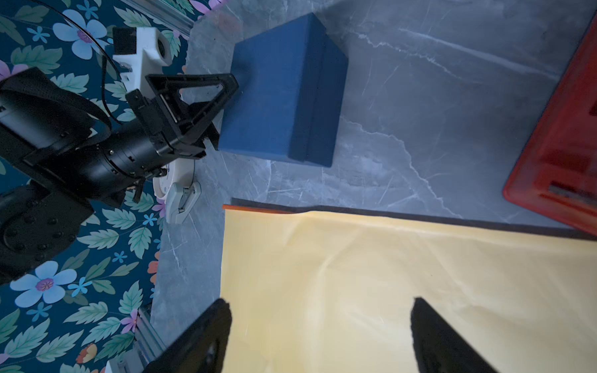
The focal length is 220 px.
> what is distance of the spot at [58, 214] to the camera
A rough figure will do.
It's roughly 22 cm from the lens.
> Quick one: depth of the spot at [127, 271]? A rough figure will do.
Its depth is about 61 cm.
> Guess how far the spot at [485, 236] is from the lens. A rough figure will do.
I'd say 16 cm.
